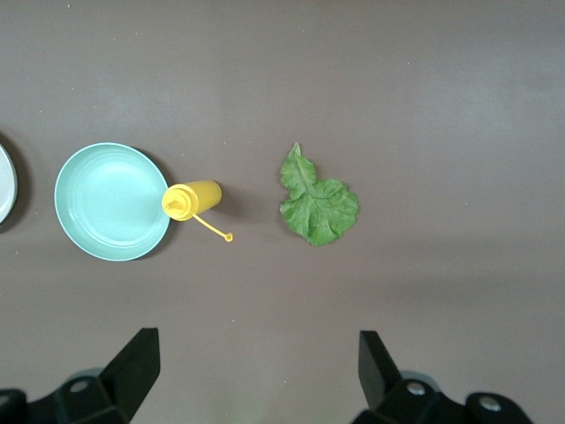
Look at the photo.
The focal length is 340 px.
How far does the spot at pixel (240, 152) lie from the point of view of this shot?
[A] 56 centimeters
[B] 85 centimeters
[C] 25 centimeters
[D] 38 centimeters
A
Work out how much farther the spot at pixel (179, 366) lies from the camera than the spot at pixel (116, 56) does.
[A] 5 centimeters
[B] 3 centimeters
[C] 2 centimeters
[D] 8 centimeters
D
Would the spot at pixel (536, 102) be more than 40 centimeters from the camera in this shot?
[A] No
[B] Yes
B
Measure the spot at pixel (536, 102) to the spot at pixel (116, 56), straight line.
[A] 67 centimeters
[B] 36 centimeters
A
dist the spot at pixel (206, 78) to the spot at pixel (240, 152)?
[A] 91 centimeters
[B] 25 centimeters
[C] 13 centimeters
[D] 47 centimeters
C
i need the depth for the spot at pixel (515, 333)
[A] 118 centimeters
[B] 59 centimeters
B
